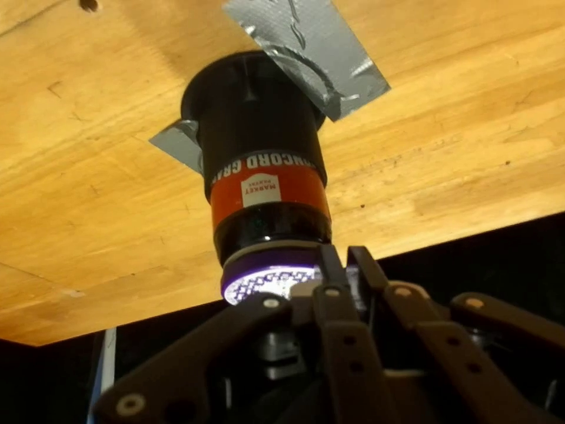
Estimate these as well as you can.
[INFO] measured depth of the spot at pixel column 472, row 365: 4 in.
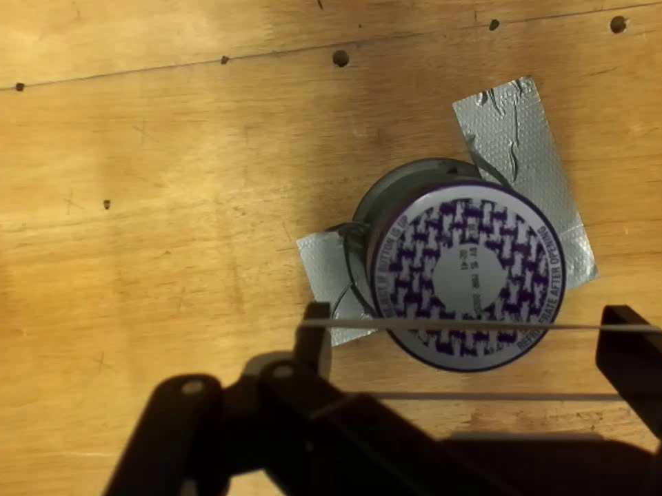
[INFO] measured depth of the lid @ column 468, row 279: 7 in.
